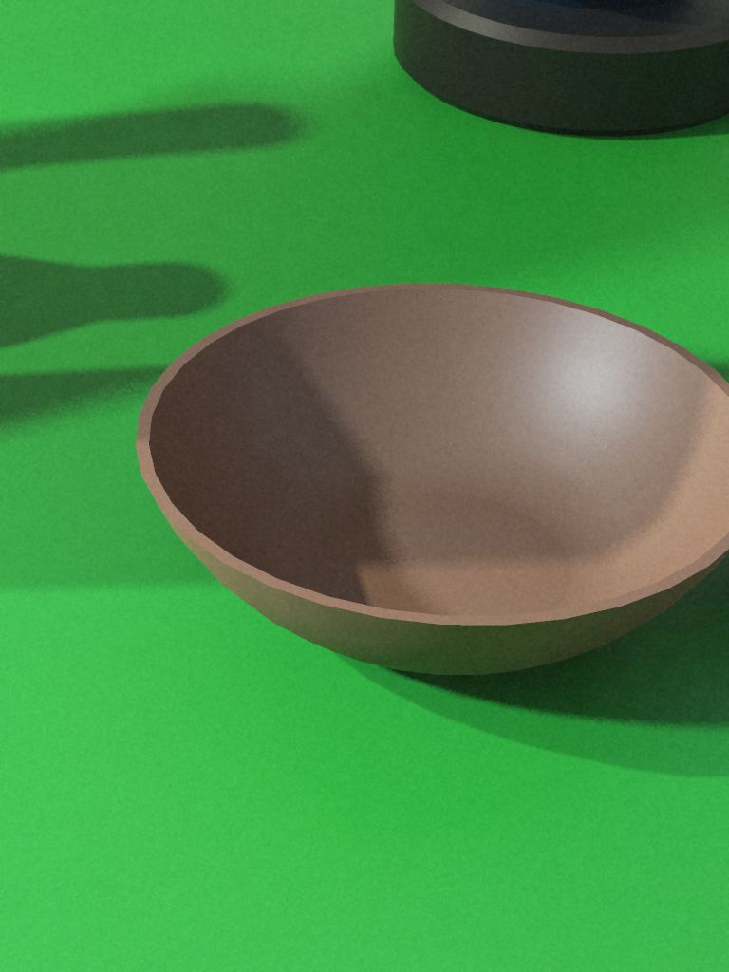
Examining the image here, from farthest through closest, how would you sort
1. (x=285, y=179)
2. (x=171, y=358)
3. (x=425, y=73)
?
(x=425, y=73)
(x=285, y=179)
(x=171, y=358)

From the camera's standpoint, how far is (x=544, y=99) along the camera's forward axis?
0.714m

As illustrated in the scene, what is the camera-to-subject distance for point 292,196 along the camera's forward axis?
67.9cm

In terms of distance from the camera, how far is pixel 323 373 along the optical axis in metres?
0.542

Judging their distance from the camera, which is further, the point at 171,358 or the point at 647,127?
the point at 647,127

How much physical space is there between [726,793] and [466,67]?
1.116ft

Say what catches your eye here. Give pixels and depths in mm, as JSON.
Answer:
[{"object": "bowl", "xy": [443, 472], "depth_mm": 543}]

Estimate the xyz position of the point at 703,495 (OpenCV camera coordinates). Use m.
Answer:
(0.078, 0.002, 0.502)

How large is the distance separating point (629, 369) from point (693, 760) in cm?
11.3

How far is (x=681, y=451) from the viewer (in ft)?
1.696

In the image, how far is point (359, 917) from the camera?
1.378ft

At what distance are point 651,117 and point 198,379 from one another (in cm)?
26.0

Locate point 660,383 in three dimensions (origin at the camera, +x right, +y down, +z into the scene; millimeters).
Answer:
(72, -25, 527)

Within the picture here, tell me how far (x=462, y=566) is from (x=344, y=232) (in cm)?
18.0

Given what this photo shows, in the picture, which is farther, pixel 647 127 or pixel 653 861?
pixel 647 127

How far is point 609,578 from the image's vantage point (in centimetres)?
50.7

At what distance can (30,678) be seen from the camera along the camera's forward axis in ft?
1.568

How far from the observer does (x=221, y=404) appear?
522mm
